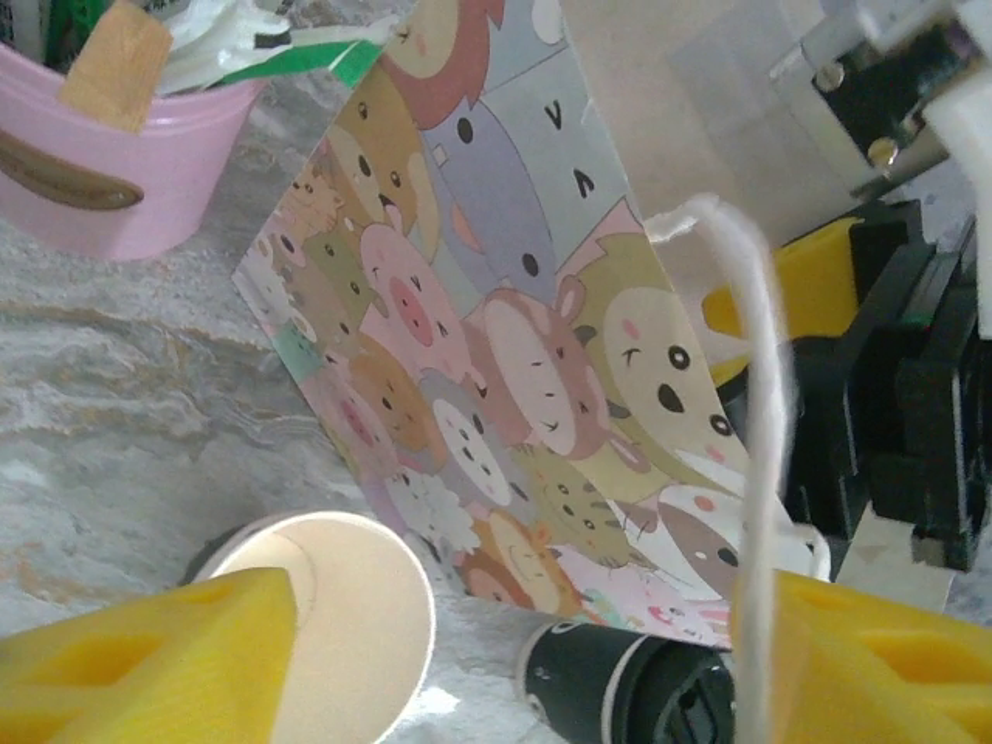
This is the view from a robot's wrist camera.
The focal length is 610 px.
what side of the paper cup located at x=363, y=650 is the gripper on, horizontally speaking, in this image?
right
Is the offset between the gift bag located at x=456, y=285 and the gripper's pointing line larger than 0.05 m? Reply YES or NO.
NO
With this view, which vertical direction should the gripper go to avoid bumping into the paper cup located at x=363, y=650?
up
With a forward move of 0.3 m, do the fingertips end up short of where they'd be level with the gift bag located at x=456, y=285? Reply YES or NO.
NO
